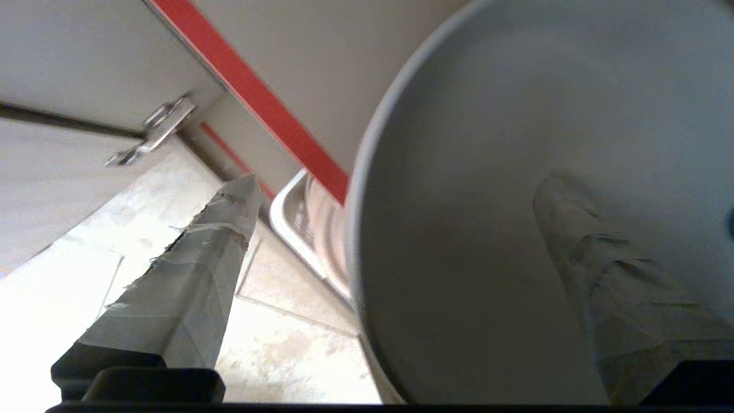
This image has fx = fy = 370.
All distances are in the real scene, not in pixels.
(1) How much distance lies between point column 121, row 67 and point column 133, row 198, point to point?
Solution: approx. 14.1 inches
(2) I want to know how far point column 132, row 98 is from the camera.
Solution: approx. 12.6 inches
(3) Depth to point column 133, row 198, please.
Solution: approx. 22.3 inches
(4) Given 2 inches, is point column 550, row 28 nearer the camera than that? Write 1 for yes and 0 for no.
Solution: 0
